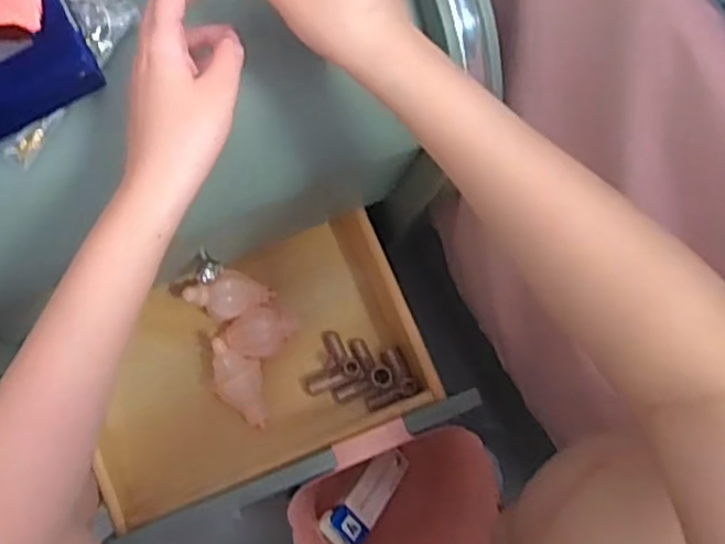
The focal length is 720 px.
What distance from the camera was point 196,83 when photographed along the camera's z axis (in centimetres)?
35.6

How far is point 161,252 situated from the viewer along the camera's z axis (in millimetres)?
345

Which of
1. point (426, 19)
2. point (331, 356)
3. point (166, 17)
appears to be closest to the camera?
point (166, 17)

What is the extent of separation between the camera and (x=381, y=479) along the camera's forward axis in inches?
29.38

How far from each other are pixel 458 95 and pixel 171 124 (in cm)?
13.9

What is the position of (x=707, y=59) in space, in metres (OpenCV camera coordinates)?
(0.176, -0.109, 0.401)

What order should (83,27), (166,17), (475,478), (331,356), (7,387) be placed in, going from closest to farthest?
(7,387), (166,17), (83,27), (475,478), (331,356)

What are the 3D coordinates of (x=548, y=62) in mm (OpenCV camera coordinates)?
(119, -136, 494)

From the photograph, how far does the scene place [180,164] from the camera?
346 millimetres

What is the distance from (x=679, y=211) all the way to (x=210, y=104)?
0.282 m

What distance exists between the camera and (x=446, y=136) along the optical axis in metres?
0.349

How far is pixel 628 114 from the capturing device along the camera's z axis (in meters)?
0.453

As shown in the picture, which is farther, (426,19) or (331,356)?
(331,356)

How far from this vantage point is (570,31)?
47.2 cm

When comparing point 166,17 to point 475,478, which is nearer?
point 166,17

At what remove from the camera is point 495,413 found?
2.780ft

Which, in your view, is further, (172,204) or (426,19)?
(426,19)

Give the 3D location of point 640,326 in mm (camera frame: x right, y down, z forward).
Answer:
(120, 24, 333)

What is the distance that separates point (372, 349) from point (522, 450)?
0.225 m

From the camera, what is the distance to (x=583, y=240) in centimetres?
33.8

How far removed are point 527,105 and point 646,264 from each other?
0.723 ft

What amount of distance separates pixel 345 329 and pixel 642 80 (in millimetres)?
411

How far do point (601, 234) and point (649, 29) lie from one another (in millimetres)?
151
